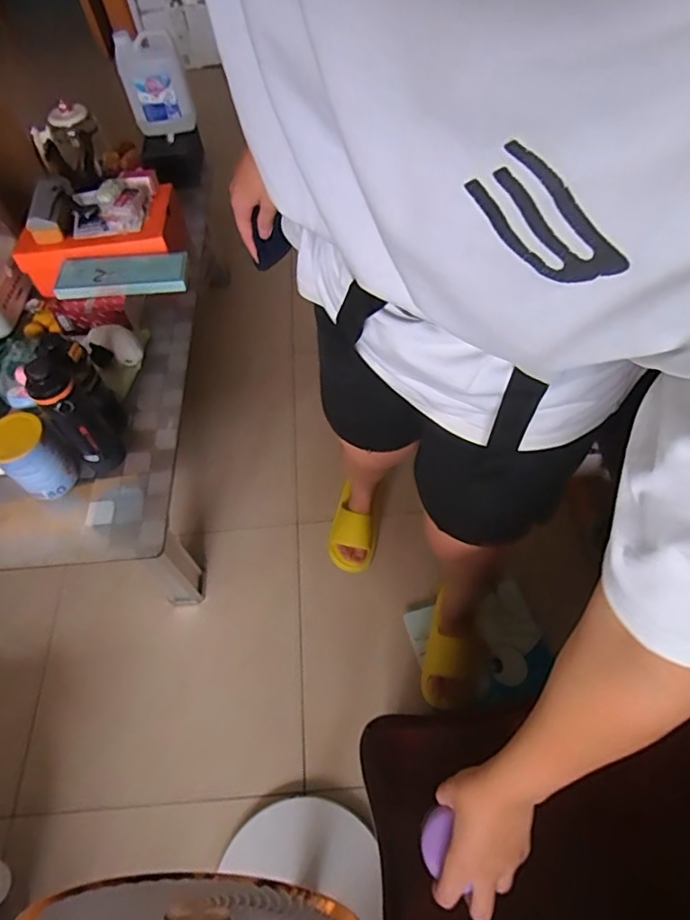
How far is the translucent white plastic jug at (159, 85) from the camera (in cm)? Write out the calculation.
Opposite edges: (137, 34), (173, 139)
Real span: about 28.6 cm
Apparent span = sqrt((173 - 137)^2 + (139 - 34)^2) = 111 px
Focal length: about 550 px
Distance = focal length * real span / apparent span = 550 * 28.6 / 111 = 141.7 cm
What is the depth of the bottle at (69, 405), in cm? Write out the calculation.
Opposite edges: (37, 345), (123, 462)
Real span: about 26.3 cm
Apparent span = sqrt((123 - 37)^2 + (462 - 345)^2) = 145 px
Distance = focal length * real span / apparent span = 550 * 26.3 / 145 = 99.8 cm
